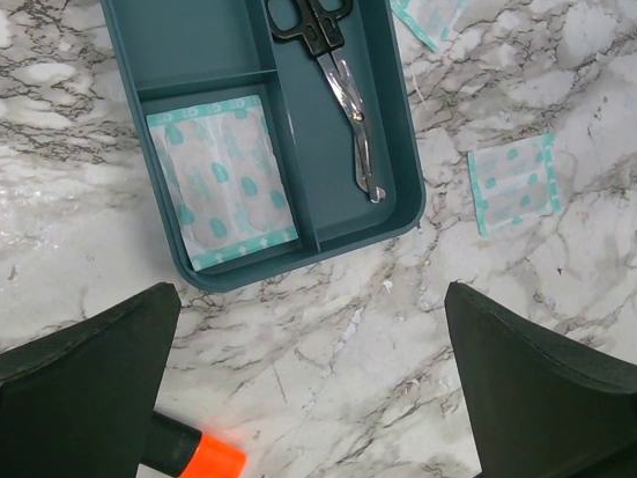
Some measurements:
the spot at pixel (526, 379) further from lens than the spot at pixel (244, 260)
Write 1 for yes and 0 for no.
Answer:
0
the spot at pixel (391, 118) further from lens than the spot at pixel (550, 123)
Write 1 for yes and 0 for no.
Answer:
0
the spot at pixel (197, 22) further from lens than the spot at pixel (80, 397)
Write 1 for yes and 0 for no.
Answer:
1
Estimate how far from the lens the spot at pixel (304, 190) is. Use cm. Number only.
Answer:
26
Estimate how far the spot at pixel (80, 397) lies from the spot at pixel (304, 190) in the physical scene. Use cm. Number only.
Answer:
18
